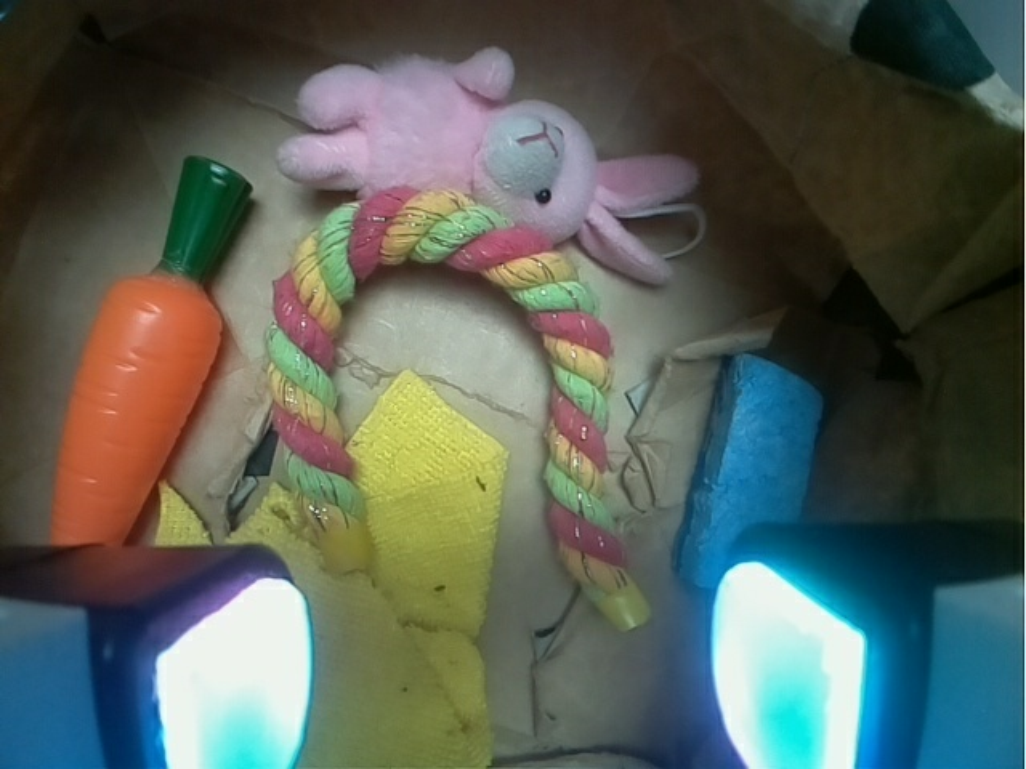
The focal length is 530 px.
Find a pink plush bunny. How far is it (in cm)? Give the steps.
Pixel: (422, 124)
Edge pixels: (304, 88), (681, 196)
Size in pixels = √((681 - 304)² + (196 - 88)²) = 392 px
Actual size ≈ 10.4 cm
Distance = focal length · actual size / size in pixels = 530 · 10.4 / 392 = 14.1 cm
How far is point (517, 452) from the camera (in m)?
0.160
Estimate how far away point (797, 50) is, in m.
0.092
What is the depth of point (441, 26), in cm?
13.6
